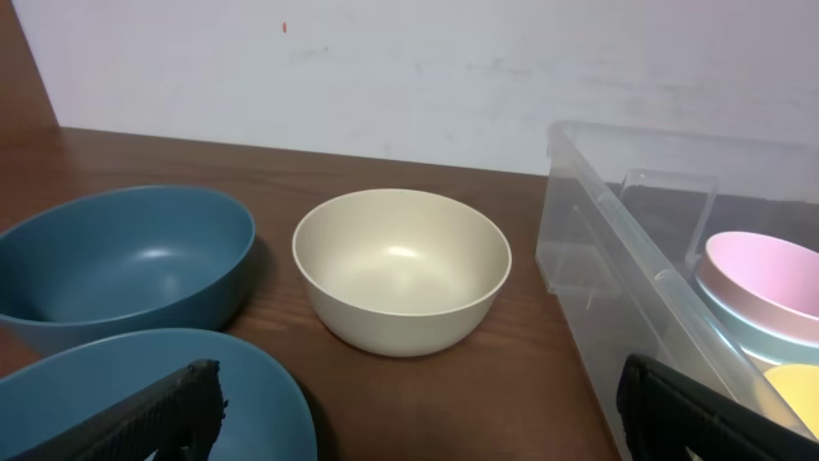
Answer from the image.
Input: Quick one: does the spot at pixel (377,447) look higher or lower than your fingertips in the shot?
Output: In the shot, the spot at pixel (377,447) appears lower than the fingertips.
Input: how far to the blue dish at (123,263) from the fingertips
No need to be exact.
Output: Something like 0.36 m.
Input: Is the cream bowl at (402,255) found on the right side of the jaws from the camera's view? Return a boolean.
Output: false
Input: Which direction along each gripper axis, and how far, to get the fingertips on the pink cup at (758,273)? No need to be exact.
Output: Using the gripper's own axes, the move from the fingertips to the pink cup at (758,273) is 0.21 m right, 0.06 m down and 0.14 m forward.
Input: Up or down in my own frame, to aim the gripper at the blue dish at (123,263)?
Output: In the end effector's frame, the vertical direction toward the blue dish at (123,263) is down.
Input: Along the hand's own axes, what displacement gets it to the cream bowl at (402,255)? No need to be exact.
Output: The gripper should go 0.01 m left, 0.12 m down and 0.28 m forward.
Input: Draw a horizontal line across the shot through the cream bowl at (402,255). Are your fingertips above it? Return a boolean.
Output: False.
